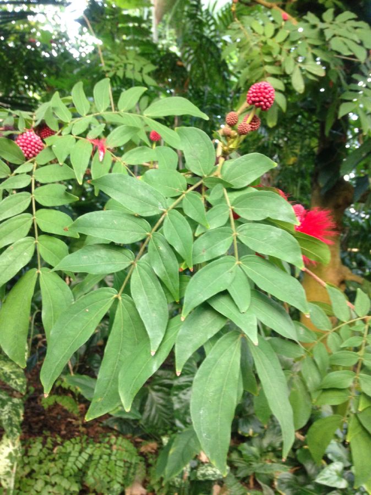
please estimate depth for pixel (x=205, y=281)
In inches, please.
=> Somewhere near 12.5 inches.
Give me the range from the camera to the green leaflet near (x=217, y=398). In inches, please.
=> About 11.8 inches.
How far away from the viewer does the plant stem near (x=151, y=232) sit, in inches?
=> About 13.9 inches from the camera.
